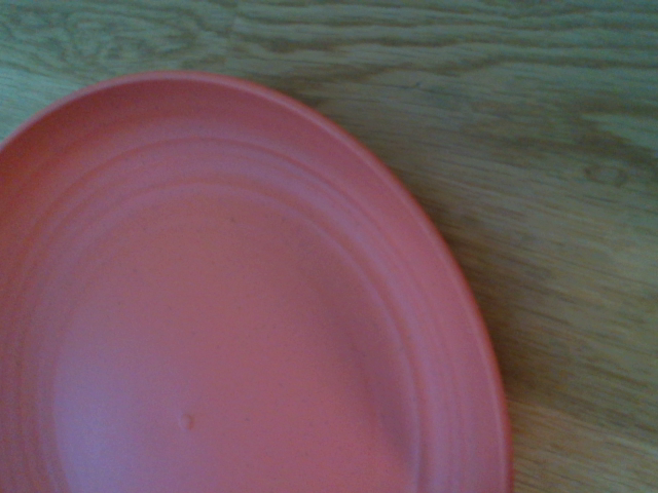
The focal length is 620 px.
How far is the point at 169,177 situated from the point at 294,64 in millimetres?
52

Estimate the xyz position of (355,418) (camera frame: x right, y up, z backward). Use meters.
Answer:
(0.007, -0.049, -0.173)

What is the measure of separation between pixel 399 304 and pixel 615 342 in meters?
0.052

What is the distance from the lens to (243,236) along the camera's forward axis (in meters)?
0.185

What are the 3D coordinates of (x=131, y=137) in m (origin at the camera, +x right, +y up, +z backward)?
(-0.060, 0.031, -0.189)

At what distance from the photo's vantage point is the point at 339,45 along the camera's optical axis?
178mm

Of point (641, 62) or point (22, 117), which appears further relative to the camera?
point (22, 117)

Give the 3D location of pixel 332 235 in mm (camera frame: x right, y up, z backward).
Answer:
(1, 1, -172)

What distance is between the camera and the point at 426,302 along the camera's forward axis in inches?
6.16

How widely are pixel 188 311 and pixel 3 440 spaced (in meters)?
0.081

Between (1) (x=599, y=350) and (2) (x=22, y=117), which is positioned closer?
(1) (x=599, y=350)

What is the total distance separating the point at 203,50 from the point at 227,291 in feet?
0.250

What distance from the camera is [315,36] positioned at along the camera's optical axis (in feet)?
0.594

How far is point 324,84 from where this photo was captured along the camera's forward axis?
0.180 meters

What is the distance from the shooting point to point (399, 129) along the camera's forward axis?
0.171m

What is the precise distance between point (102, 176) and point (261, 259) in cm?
6.1

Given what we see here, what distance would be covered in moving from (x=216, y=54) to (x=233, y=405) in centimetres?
10.8

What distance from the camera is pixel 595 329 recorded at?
0.153 m

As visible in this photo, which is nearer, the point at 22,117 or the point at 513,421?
the point at 513,421

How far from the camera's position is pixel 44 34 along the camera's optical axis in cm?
22.4

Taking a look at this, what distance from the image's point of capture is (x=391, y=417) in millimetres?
168
